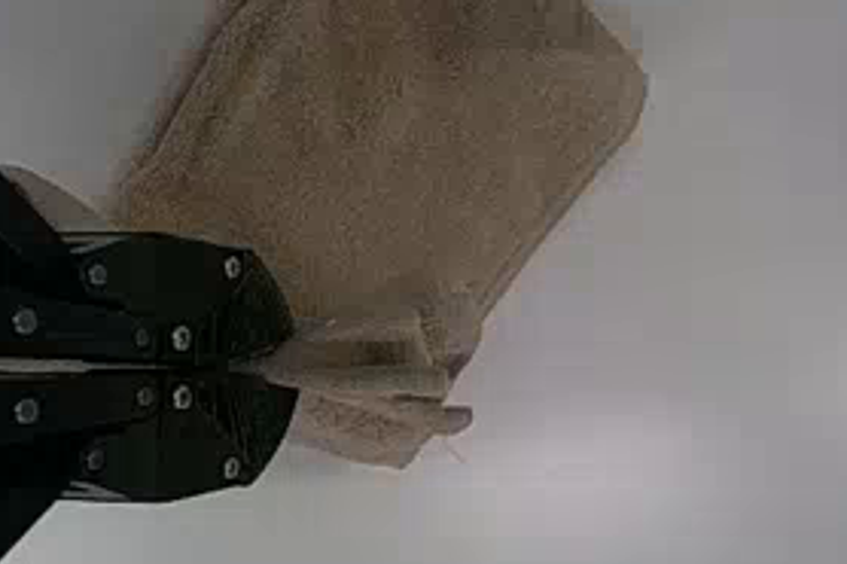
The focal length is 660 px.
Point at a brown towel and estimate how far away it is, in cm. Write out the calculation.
Location: (388, 132)
Opposite edges: (193, 77), (519, 263)
Size in pixels = √((519 - 193)² + (263 - 77)²) = 375 px
Actual size ≈ 16.8 cm
Depth = focal length · actual size / size in pixels = 660 · 16.8 / 375 = 29.6 cm
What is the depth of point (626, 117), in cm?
34.2
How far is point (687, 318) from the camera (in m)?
0.425
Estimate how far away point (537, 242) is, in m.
0.352
